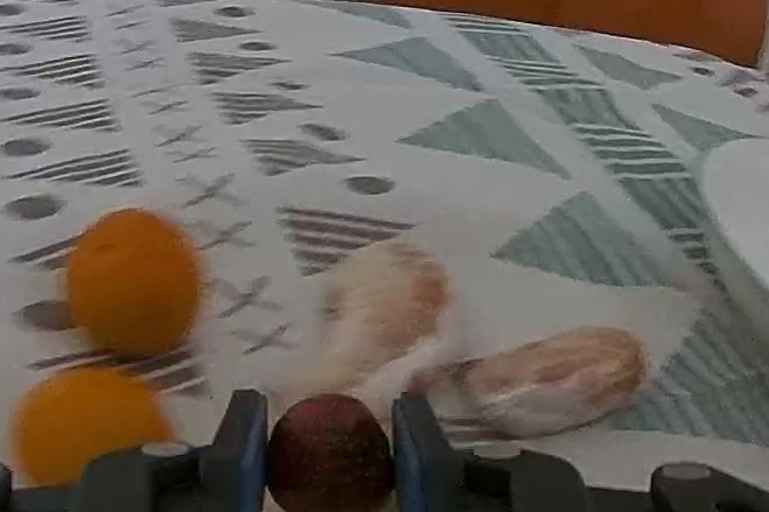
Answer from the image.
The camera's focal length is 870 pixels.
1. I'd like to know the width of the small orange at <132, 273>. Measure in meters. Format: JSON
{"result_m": 0.039}
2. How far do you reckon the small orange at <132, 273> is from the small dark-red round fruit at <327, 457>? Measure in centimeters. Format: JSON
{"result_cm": 12.0}
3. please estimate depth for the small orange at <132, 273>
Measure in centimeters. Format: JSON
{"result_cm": 23.4}
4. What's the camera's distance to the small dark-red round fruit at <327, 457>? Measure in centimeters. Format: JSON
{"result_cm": 12.9}
